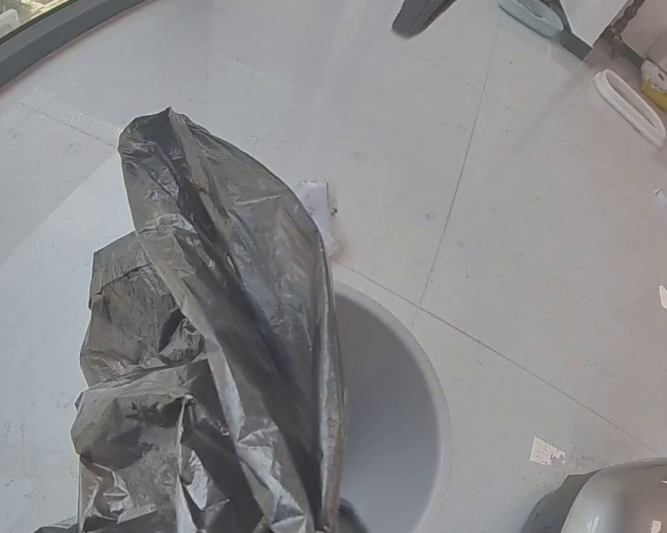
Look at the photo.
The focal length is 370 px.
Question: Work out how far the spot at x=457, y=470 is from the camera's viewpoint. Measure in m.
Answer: That's 0.478 metres.

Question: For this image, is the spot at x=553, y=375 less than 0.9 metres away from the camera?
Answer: yes

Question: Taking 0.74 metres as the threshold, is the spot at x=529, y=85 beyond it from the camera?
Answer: yes

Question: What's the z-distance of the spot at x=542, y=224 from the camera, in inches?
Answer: 30.6 inches from the camera.

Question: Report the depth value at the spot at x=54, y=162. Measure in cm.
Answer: The depth is 52.0 centimetres.

